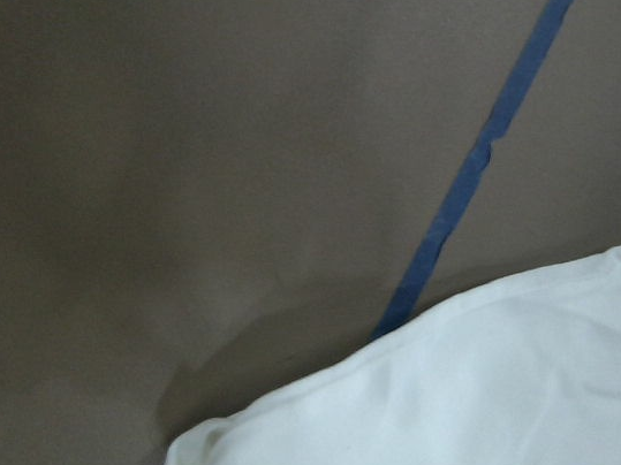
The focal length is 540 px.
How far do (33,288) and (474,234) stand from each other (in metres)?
0.139

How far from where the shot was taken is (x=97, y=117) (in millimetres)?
148

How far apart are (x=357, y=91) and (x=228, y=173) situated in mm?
47

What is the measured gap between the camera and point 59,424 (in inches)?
6.17

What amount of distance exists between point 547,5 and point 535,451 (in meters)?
0.169

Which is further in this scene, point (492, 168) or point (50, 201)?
point (492, 168)

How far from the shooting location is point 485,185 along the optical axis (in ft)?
0.606

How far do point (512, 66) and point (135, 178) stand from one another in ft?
0.421

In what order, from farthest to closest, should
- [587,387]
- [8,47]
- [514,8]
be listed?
[587,387], [514,8], [8,47]

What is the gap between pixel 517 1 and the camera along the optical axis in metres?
0.177

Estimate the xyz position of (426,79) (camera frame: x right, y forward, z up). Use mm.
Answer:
(38, 172, 50)

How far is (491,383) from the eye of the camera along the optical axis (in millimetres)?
199

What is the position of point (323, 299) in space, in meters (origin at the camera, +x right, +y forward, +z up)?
(0.004, 0.174, -0.022)

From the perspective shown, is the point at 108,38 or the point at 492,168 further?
the point at 492,168

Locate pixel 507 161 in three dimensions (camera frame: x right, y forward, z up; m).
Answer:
(0.069, 0.186, 0.025)

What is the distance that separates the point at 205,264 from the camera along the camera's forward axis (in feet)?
0.532

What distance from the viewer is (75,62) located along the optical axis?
0.144 meters

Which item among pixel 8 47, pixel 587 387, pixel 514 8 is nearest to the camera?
pixel 8 47

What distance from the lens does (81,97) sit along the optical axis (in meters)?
0.146

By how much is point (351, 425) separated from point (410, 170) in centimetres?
8.9

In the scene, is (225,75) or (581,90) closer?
(225,75)

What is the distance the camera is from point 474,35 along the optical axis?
6.86 inches

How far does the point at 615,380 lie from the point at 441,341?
88mm
